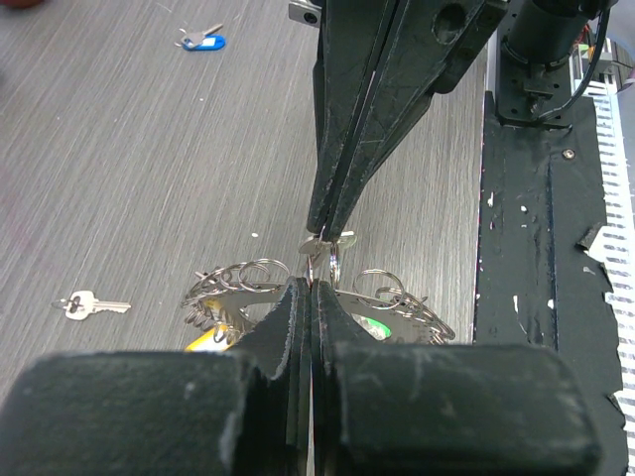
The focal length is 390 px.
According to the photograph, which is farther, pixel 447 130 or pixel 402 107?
pixel 447 130

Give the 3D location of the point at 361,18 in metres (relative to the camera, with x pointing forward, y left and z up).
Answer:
(0.111, -0.012, 0.063)

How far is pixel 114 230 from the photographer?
0.35 meters

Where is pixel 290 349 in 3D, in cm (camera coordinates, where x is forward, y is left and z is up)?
(8.1, 0.6, -2.3)

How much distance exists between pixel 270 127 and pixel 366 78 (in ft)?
0.93

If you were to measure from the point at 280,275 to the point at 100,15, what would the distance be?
0.41 metres

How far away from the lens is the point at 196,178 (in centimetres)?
36.5

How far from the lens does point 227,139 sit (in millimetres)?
383

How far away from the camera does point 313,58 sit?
0.42 meters

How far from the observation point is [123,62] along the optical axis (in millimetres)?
433

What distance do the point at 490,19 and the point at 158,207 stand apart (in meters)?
0.31

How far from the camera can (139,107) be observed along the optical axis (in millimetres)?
405

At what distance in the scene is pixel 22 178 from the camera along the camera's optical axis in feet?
1.23

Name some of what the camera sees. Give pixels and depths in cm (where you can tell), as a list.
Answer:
- table (149, 178): 36.7 cm
- blue-headed key (201, 41): 43.9 cm
- small silver key (327, 242)
- loose silver key (89, 305): 31.7 cm

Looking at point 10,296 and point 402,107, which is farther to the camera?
point 10,296

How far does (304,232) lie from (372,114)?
0.22 metres

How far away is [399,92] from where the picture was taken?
0.12 meters

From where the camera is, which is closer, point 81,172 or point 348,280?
point 348,280
